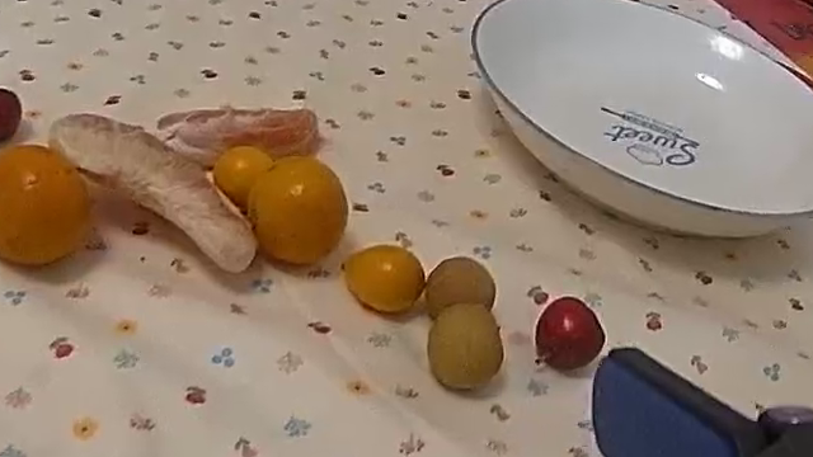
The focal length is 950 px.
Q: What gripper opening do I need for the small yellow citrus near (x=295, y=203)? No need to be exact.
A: Just about 0.04 m.
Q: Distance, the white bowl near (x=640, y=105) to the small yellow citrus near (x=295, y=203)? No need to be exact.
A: roughly 0.25 m
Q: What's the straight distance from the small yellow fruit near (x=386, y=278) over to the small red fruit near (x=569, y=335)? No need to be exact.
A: My estimate is 0.07 m.
